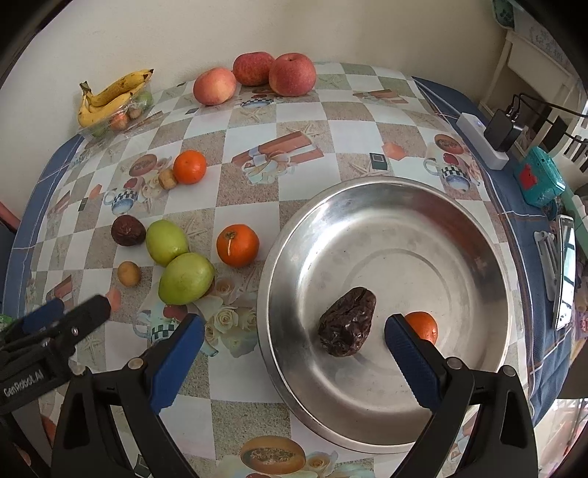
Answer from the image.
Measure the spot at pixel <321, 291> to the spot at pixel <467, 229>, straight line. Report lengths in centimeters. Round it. 16
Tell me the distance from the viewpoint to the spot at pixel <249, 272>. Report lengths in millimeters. 192
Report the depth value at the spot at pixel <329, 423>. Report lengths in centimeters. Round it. 12
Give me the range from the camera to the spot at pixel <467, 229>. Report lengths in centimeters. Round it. 17
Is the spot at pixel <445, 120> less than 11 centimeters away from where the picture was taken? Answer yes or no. No.
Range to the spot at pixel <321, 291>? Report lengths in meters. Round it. 0.18
